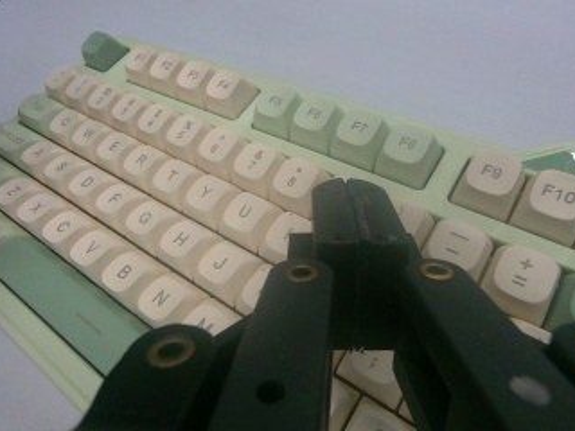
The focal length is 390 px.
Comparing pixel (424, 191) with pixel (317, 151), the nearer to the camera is pixel (424, 191).
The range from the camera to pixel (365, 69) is 215mm.
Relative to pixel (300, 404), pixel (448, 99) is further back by 141mm.
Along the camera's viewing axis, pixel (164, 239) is 136mm out.
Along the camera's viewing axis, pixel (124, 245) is 143mm out.
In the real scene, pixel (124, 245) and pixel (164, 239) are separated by 17mm, point to point.
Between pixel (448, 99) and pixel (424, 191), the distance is 87mm.
